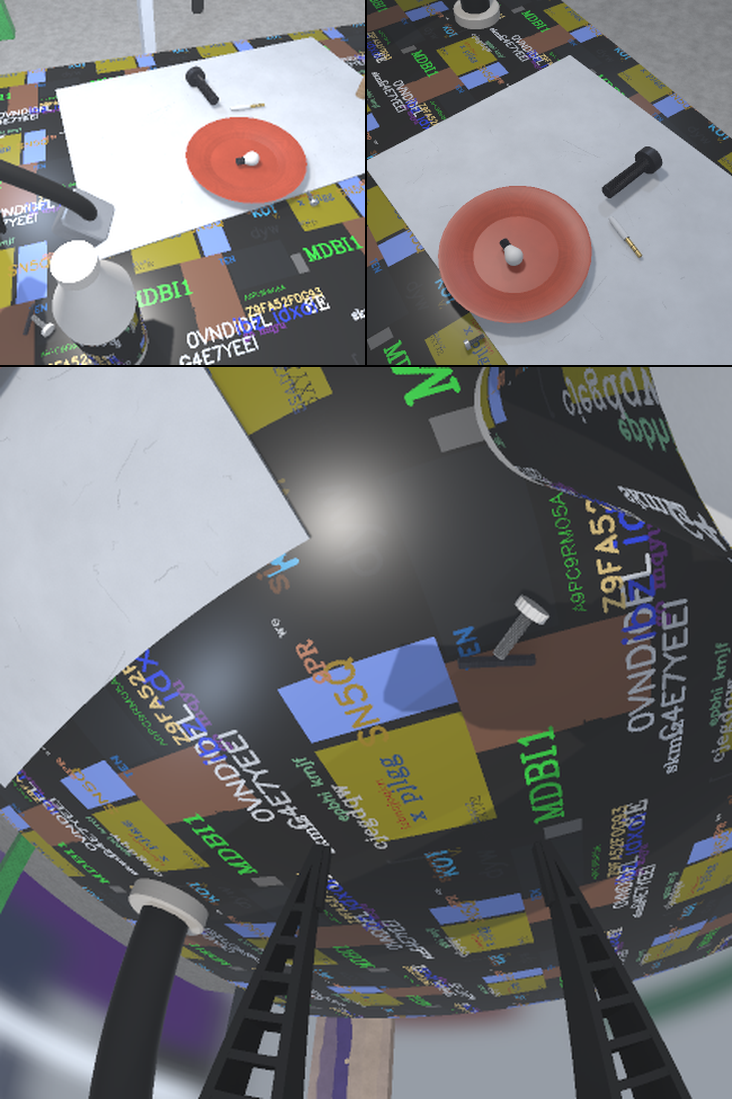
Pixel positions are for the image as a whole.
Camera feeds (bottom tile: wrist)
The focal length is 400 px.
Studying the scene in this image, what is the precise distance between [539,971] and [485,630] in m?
0.49

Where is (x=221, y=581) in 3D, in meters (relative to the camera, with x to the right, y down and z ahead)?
(-0.063, -0.065, 0.159)

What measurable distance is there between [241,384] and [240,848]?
0.29m

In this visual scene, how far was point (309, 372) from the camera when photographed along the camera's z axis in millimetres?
104

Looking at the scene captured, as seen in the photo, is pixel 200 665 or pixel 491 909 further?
pixel 491 909

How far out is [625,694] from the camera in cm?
17.3

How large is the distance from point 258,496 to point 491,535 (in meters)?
0.09

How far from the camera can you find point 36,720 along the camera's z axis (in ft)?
0.75

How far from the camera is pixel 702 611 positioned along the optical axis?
0.14 m

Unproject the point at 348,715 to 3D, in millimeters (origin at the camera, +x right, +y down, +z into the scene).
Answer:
(-9, -9, 201)

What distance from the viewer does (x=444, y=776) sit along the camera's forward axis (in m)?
0.22

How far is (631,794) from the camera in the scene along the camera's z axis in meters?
0.22

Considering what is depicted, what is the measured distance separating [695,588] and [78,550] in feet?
0.96

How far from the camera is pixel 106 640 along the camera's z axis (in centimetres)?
18.3

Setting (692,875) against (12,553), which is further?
(692,875)

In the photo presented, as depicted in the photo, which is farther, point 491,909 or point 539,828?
point 491,909

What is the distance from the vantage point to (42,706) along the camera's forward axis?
21.9 cm

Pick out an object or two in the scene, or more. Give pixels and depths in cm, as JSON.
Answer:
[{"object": "bolt", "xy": [519, 627], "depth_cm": 15.1}]
